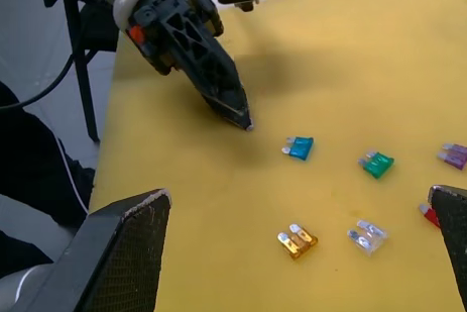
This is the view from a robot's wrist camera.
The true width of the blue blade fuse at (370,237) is 1.8 centimetres.
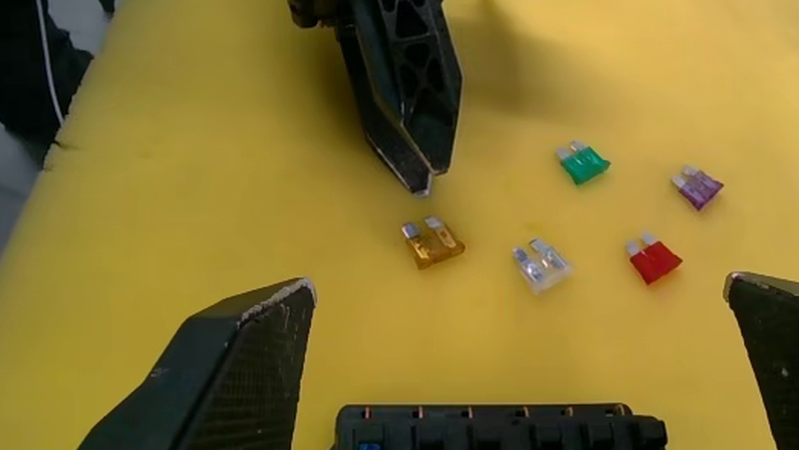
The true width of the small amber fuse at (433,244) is 1.6 centimetres.
